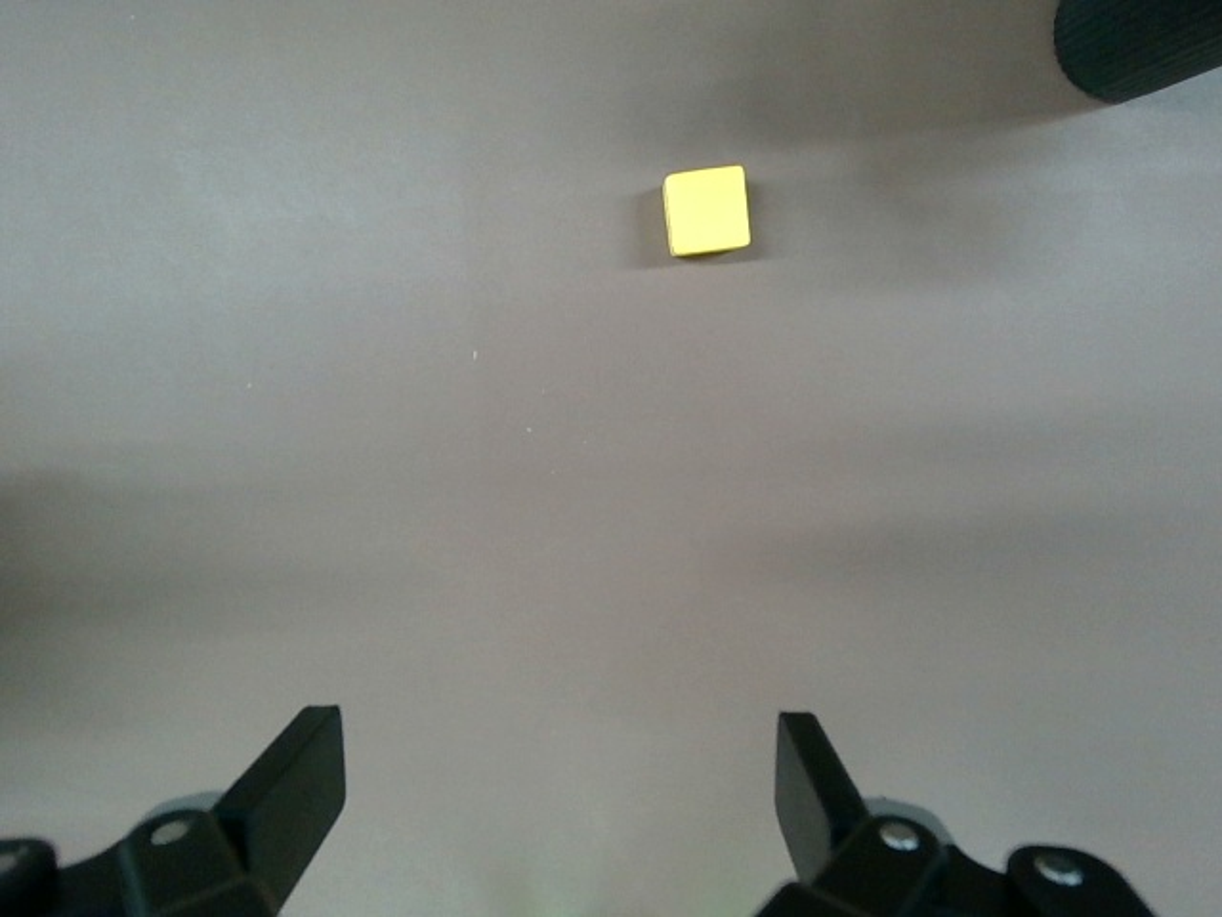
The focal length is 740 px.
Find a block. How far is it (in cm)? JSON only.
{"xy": [707, 199], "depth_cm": 46.5}
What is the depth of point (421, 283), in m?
0.532
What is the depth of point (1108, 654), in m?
0.582
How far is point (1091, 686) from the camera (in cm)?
58.8
